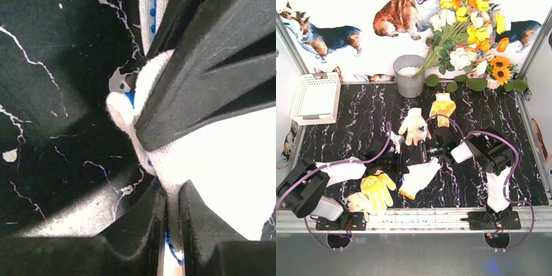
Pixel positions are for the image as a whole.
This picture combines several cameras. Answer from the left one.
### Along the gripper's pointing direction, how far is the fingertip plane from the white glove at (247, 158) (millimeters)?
37 mm.

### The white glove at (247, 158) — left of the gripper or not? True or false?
False.

